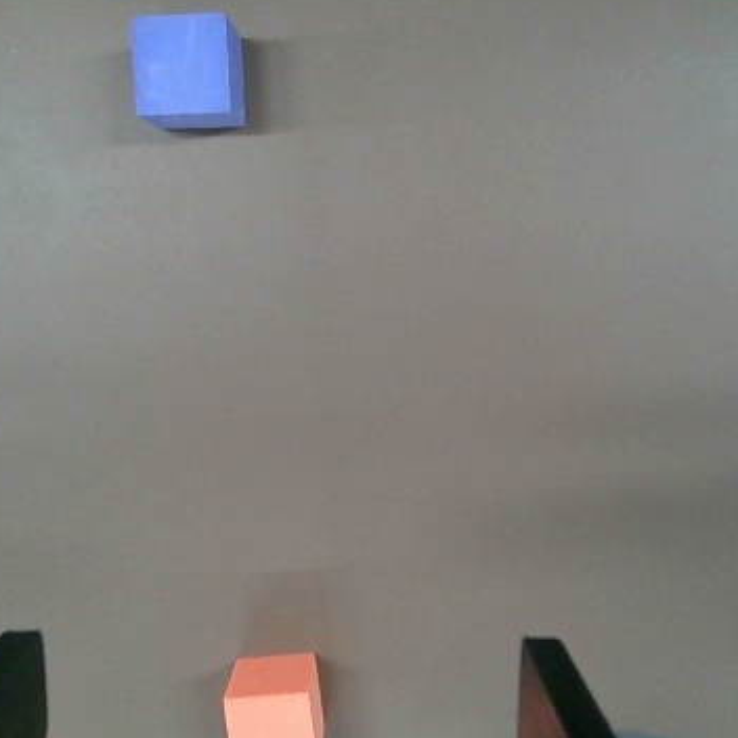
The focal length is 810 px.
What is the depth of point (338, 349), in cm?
58.3
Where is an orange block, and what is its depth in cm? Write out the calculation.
Location: (275, 709)
Edges: (227, 721), (321, 713)
Size in the image = √((321 - 227)² + (721 - 713)²) = 94 px
Real size ≈ 6.6 cm
Distance from the camera = focal length · real size / size in the image = 810 · 6.6 / 94 = 56.9 cm
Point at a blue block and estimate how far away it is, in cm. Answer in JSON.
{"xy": [185, 55], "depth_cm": 50.0}
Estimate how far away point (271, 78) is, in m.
0.56
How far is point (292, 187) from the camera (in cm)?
56.9
